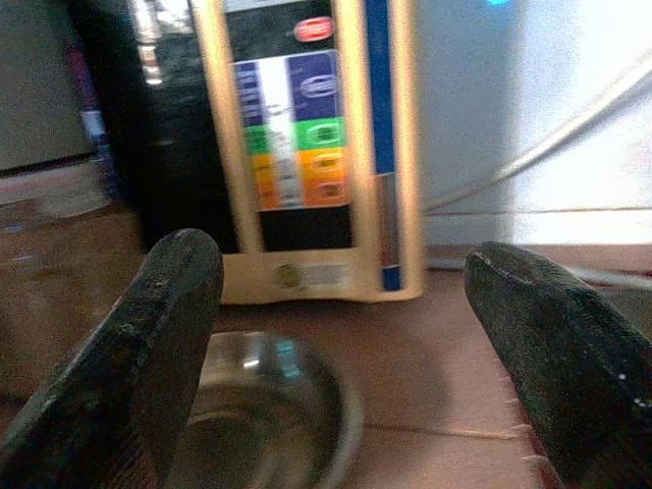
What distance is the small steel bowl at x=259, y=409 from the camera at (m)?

About 0.237 m.

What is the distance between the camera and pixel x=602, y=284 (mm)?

About 361 mm.

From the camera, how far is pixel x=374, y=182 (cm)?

Approximately 28.0 cm.

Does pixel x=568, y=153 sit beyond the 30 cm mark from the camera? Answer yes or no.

yes

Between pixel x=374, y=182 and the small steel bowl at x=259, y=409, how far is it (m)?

Around 0.159 m.

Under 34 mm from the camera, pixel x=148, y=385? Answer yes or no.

no

